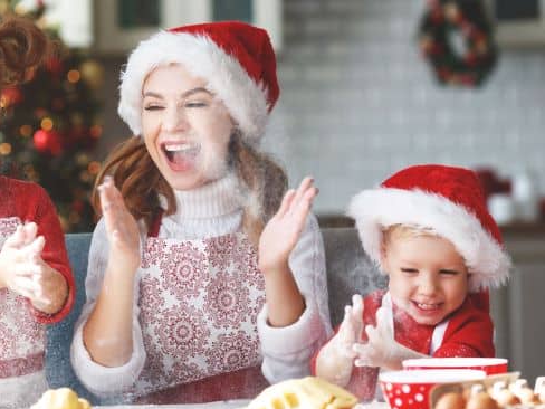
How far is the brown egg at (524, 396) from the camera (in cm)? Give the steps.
Opposite edges: (514, 395), (536, 395)
Actual size ≈ 3.0 cm
Size in the image = 536 - 514 = 22 px
Focal length ≈ 1950 px
Depth = focal length × actual size / size in the image = 1950 × 3.0 / 22 = 265.9 cm
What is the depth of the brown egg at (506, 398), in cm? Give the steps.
Opposite edges: (494, 398), (518, 398)
Actual size ≈ 3.3 cm
Size in the image = 518 - 494 = 24 px
Depth = focal length × actual size / size in the image = 1950 × 3.3 / 24 = 268.1 cm
